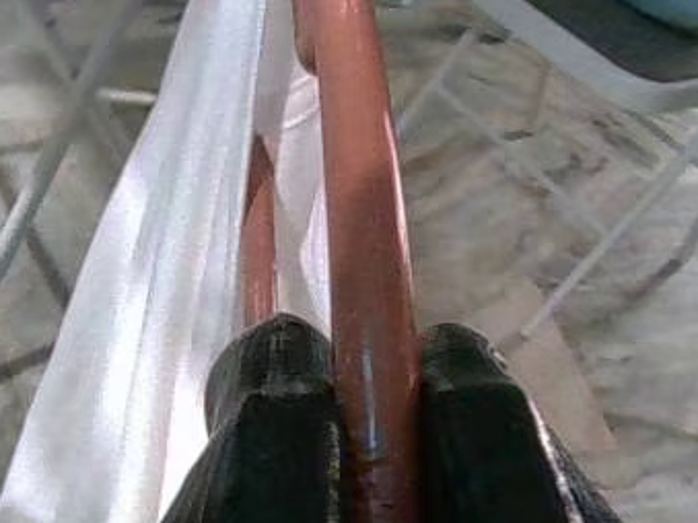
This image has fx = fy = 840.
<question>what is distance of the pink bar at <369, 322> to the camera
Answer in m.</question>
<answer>about 0.079 metres</answer>
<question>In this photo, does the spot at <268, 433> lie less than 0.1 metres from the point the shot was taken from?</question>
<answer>yes</answer>
